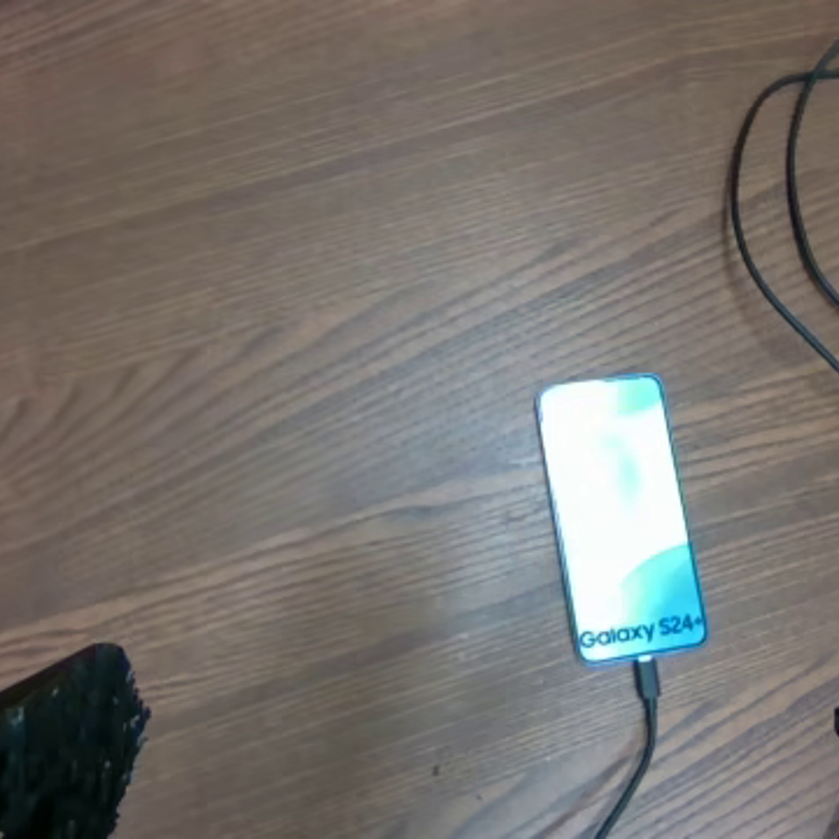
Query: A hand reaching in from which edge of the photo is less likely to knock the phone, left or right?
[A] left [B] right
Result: [A]
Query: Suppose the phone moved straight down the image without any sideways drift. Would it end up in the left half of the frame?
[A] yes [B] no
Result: [B]
